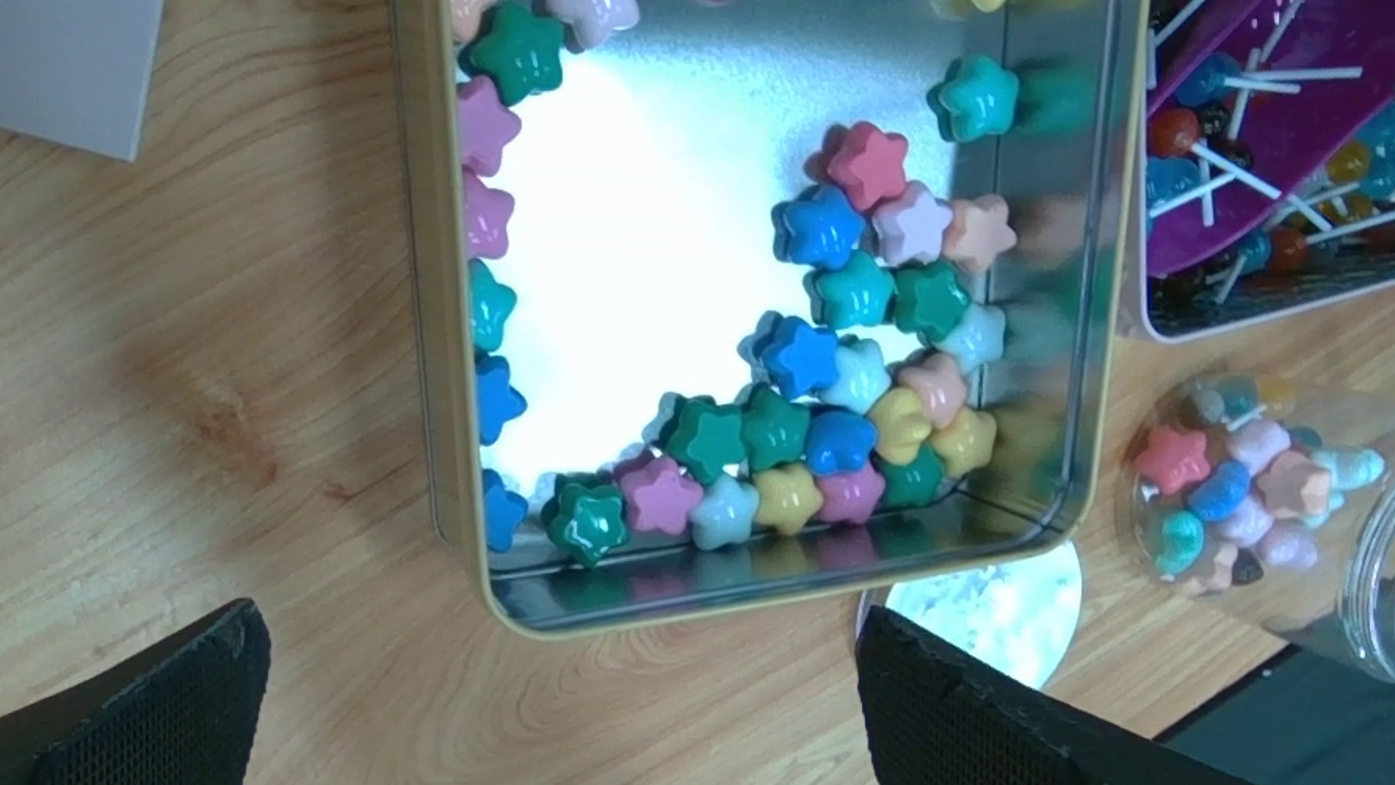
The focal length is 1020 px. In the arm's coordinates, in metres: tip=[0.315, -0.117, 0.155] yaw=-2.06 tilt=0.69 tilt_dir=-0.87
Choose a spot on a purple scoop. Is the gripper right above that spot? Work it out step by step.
Purple scoop: pixel (1383, 33)
Going straight down, the gripper lands at: (412, 439)
Offset right in the image: about 0.294 m
Offset up in the image: about 0.119 m
Image right, in the arm's axes = (cos(yaw), sin(yaw)) = (cos(-2.06), sin(-2.06)) = (-0.470, -0.883)
Image up, in the arm's axes = (-sin(yaw), cos(yaw)) = (0.883, -0.470)
Move = offset right * image right + offset up * image up = 0.294 * (-0.470, -0.883) + 0.119 * (0.883, -0.470) = (-0.033, -0.316) m
New position = tip + move = (0.315, -0.117) + (-0.033, -0.316) = (0.282, -0.433) m
Distance to move = sqrt((-0.033)^2 + (-0.316)^2) = 0.318 m
Lined up (within 0.02 m)? 0.318 >= 0.02, so no
